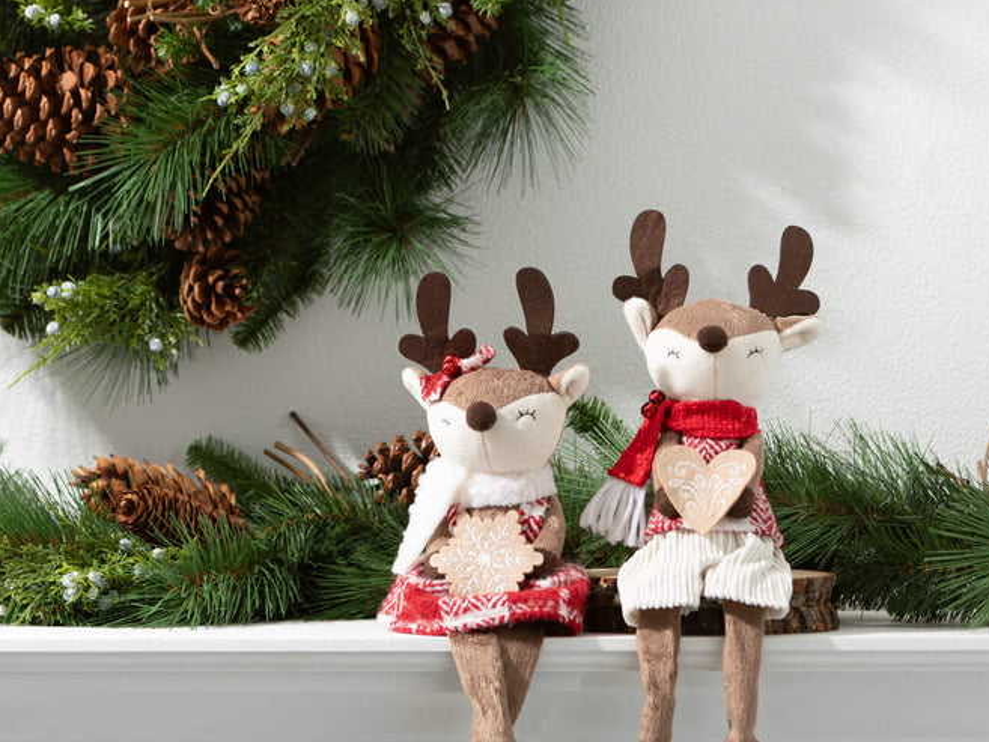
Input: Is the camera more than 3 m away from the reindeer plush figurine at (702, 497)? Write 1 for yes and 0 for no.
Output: 0
